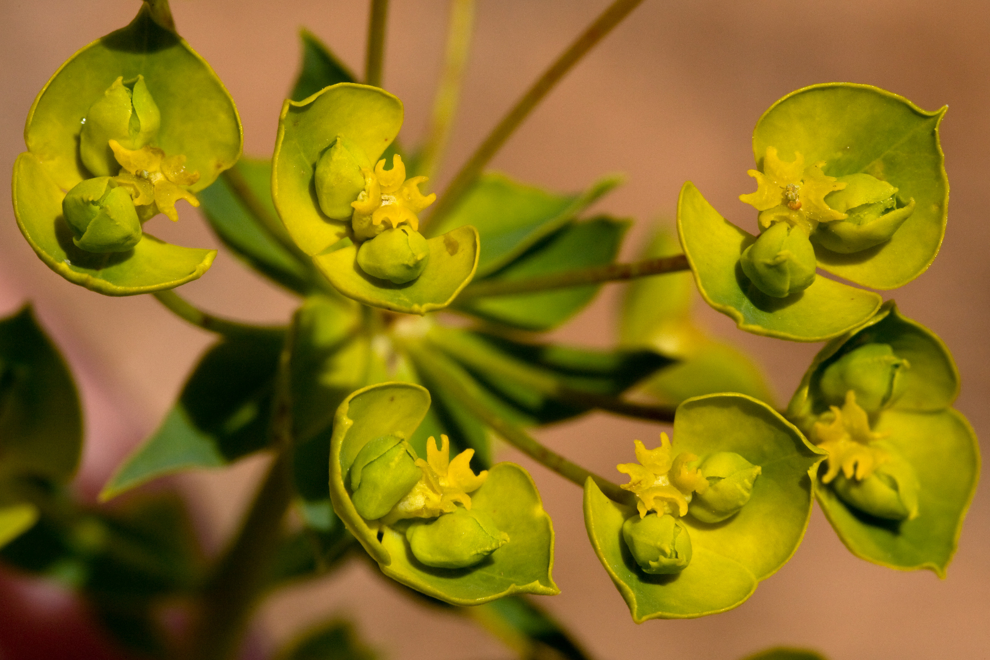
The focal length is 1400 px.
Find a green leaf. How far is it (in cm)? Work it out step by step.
Position in the image: (727, 538)
Edge pixels: (633, 620), (792, 426)
Size in the image = sqrt((792 - 633)^2 + (620 - 426)^2) = 251 px
Actual size ≈ 1.0 cm
Depth = focal length * actual size / size in the image = 1400 * 1.0 / 251 = 5.6 cm
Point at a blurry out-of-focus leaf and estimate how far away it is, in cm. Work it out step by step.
Position in the image: (211, 413)
Edge pixels: (102, 498), (282, 342)
Size in the image = sqrt((282 - 102)^2 + (498 - 342)^2) = 238 px
Actual size ≈ 1.2 cm
Depth = focal length * actual size / size in the image = 1400 * 1.2 / 238 = 7.1 cm
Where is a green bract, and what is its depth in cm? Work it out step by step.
Position in the image: (898, 441)
Edge pixels: (872, 318), (916, 568)
Size in the image = sqrt((916 - 872)^2 + (568 - 318)^2) = 254 px
Actual size ≈ 1.1 cm
Depth = focal length * actual size / size in the image = 1400 * 1.1 / 254 = 6.1 cm
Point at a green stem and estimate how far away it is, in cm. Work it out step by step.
Position in the image: (576, 278)
Edge pixels: (458, 298), (687, 262)
Size in the image = sqrt((687 - 458)^2 + (298 - 262)^2) = 232 px
Actual size ≈ 1.0 cm
Depth = focal length * actual size / size in the image = 1400 * 1.0 / 232 = 6.0 cm
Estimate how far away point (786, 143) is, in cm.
5.9
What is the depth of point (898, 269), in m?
0.059
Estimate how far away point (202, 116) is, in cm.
5.7
